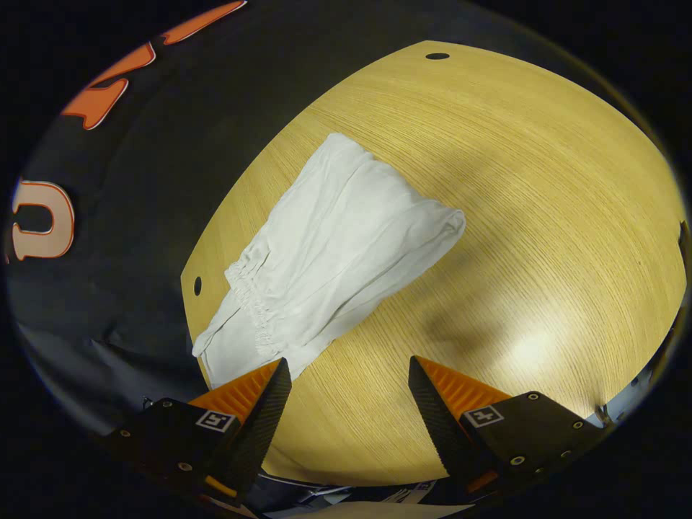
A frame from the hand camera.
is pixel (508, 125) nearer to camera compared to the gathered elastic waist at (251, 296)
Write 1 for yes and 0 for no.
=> 1
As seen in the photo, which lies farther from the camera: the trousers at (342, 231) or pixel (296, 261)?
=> pixel (296, 261)
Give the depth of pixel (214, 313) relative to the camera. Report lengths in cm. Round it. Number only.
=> 44
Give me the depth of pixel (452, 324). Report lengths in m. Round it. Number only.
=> 0.19
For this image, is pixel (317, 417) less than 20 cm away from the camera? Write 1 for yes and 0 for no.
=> 0
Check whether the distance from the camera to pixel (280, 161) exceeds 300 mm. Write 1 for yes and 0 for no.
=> 1
